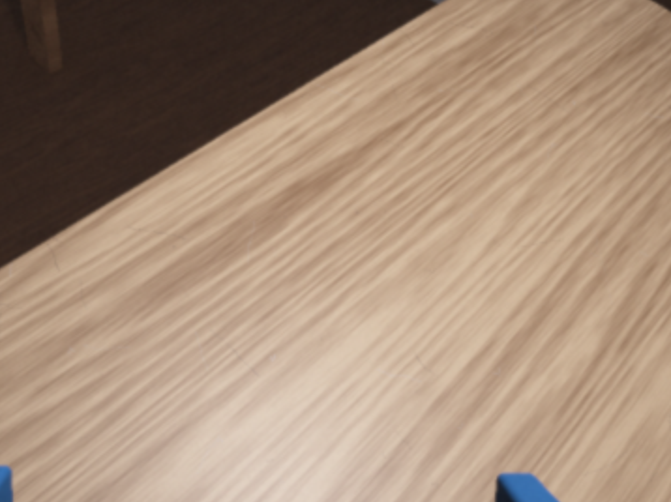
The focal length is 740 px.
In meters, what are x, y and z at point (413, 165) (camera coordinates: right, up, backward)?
(0.044, 0.049, -0.433)

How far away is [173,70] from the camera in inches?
63.47

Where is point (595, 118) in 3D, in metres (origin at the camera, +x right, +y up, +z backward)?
(0.166, 0.085, -0.491)

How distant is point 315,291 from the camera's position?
0.367 meters

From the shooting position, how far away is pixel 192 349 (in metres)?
0.334

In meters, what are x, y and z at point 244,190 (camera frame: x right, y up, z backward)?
(-0.049, 0.033, -0.396)

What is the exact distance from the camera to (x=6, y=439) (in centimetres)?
29.2

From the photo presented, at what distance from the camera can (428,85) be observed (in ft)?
1.569

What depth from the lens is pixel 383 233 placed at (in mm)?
398

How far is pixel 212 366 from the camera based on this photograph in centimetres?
33.1

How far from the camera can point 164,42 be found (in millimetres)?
1661

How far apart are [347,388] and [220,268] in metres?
0.086

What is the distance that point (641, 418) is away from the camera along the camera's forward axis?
36.2 cm
